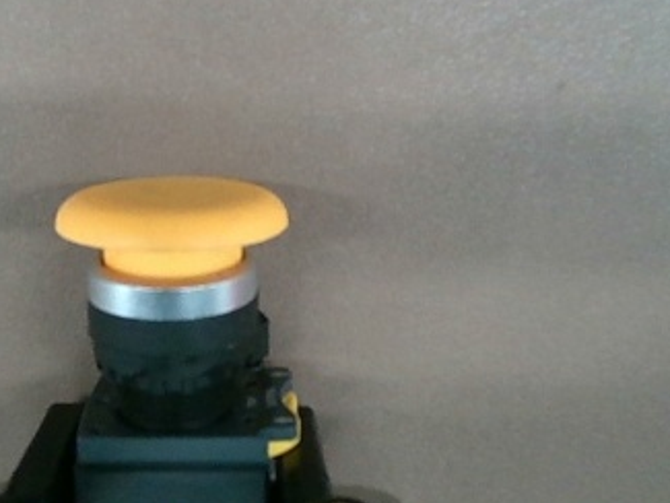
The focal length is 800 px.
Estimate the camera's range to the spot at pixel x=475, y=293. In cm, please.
The camera is 16.1 cm from the spot at pixel x=475, y=293.
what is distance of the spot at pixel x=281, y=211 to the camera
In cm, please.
It's 13.4 cm away.
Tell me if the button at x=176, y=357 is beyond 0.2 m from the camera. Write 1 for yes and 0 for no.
0
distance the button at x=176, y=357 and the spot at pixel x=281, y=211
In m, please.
Estimated: 0.030 m.
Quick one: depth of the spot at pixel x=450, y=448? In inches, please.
About 6.6 in from the camera.
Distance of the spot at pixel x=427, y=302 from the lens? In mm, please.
It's roughly 160 mm from the lens.
